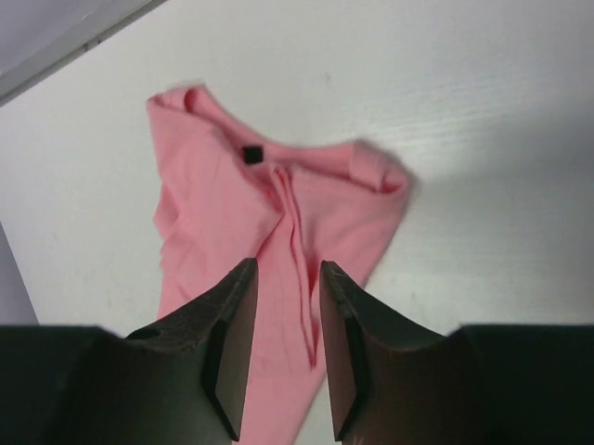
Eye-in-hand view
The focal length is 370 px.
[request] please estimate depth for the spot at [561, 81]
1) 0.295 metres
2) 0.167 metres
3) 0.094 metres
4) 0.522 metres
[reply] 2
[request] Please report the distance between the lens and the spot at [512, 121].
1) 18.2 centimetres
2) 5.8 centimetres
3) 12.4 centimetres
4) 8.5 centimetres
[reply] 1
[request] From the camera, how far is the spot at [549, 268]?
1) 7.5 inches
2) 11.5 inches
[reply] 1
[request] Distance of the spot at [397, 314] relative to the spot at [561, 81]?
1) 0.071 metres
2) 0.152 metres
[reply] 2
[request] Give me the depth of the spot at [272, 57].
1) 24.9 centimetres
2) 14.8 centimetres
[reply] 1
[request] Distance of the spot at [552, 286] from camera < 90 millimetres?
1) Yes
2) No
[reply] 2
